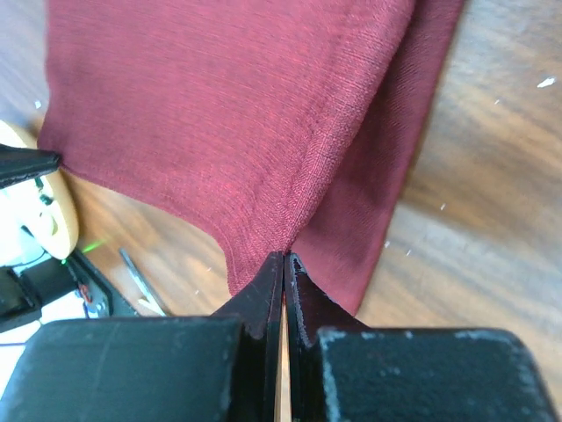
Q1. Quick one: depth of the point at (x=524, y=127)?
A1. 127 millimetres

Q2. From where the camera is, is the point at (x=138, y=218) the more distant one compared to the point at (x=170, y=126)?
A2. yes

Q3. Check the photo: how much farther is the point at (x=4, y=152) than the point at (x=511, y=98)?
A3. 102 millimetres

